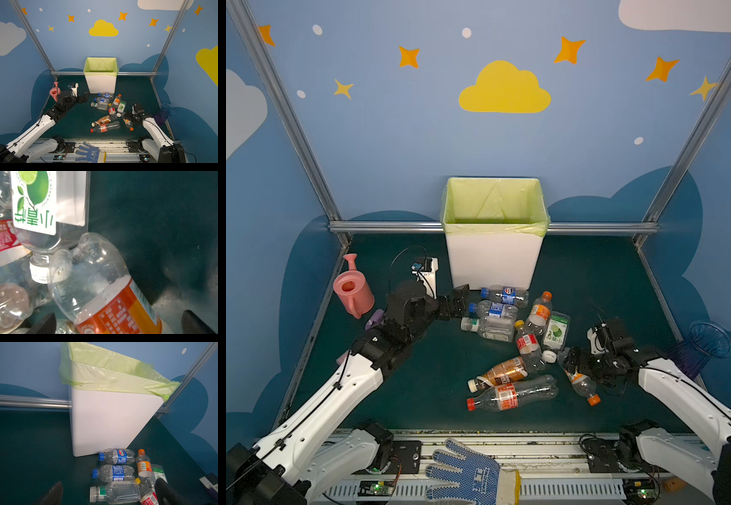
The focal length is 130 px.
1. The lime-label bottle at (35, 184) is the target. How far do I shift sideways and vertically to align (cm)? Leave out the unit. Count left and up as positive.
[+6.1, +7.9]
2. Can you tell me the distance from the gripper's fingers to the orange-label bottle at (119, 325) (cm)? Leave out the unit.
1.1
3. Still short of the lime-label bottle at (35, 184) after the jaws advance 3.4 cm straight ahead?
Yes
